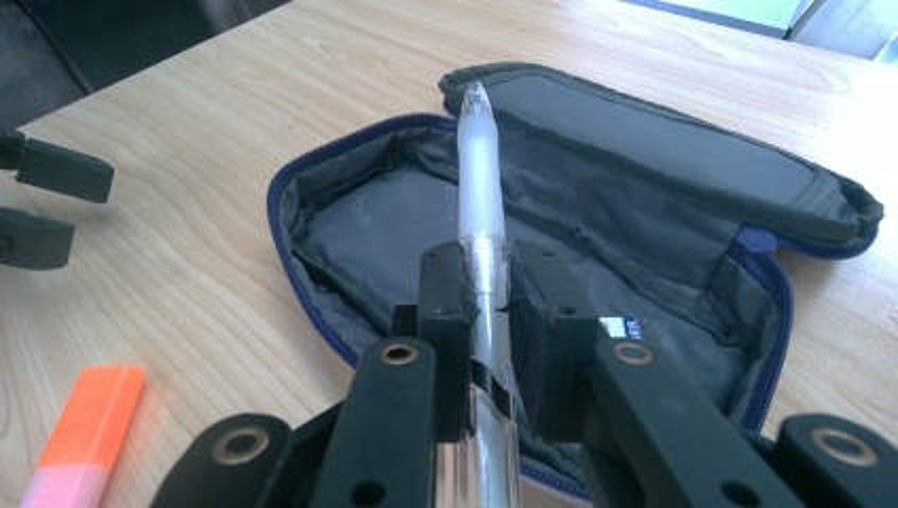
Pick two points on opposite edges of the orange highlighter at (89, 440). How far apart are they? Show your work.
Physical span ≈ 2.5 cm
Edges: (56, 427), (116, 452)
Apparent span = sqrt((116 - 56)^2 + (452 - 427)^2) = 65 px
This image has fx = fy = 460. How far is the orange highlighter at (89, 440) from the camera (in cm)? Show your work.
Distance from the camera = focal length * physical span / apparent span = 460 * 2.5 / 65 = 17.7 cm
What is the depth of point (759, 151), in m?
0.23
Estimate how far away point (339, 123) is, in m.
0.32
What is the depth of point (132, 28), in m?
0.94
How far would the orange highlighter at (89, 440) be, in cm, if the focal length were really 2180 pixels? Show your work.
Distance from the camera = focal length * physical span / apparent span = 2180 * 2.5 / 65 = 83.8 cm
